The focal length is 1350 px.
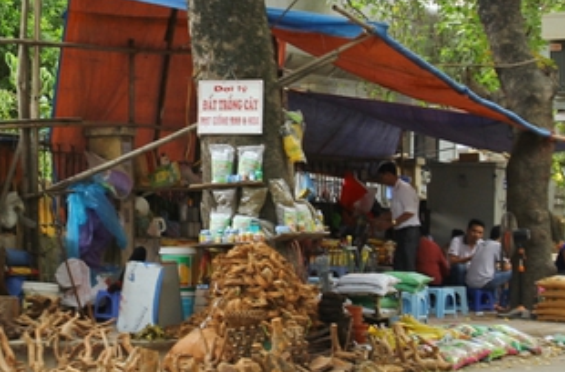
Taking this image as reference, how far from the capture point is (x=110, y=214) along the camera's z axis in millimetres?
13190

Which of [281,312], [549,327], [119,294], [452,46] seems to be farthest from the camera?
[452,46]

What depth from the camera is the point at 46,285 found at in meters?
12.4

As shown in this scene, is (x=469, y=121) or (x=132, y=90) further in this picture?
(x=469, y=121)

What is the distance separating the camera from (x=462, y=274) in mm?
18200

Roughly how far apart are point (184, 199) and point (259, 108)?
3.71 meters

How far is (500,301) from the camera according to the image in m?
18.2

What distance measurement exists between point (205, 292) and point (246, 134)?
60.8 inches

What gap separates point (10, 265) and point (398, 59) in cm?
426

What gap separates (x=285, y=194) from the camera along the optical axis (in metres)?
11.6

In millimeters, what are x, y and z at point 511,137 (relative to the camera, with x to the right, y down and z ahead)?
(3076, -650, 18078)

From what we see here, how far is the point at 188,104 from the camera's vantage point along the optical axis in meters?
14.9

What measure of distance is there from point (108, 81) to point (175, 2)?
216cm

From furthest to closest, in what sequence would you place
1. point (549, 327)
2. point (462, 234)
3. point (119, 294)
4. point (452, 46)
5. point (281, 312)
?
point (452, 46), point (462, 234), point (549, 327), point (119, 294), point (281, 312)

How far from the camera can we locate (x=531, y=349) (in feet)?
44.3

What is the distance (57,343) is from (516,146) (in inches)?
326

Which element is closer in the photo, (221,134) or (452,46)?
(221,134)

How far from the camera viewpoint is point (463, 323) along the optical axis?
1519 cm

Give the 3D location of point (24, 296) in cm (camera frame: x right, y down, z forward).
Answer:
(-232, 99, 1218)

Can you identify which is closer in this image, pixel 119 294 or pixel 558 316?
pixel 119 294

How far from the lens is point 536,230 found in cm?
1727

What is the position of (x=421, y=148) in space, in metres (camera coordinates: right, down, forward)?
(2.60, -0.70, 25.09)

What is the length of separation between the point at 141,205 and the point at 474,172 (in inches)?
339
